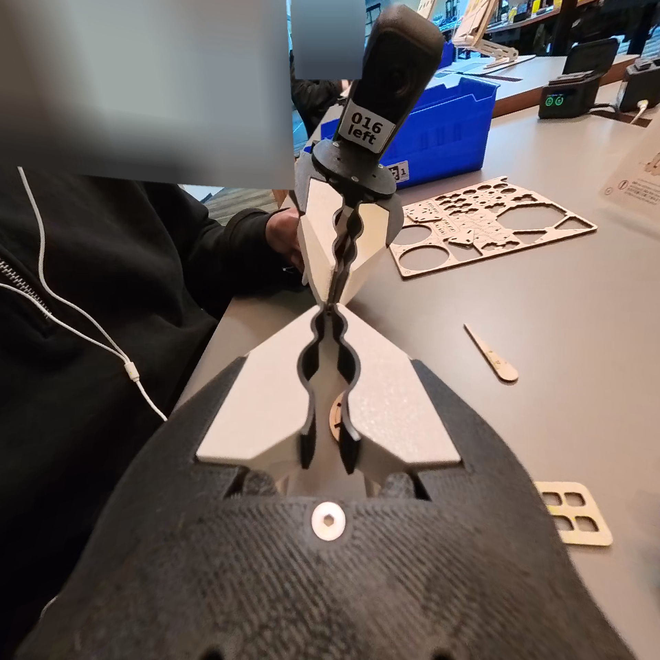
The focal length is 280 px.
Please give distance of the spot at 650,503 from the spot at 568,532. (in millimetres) About 40 millimetres.
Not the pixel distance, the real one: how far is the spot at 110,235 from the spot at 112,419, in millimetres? My estimate is 166 millimetres.
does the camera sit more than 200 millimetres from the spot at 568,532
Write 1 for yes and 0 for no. 0
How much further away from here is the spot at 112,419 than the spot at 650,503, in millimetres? Looks like 77 millimetres.
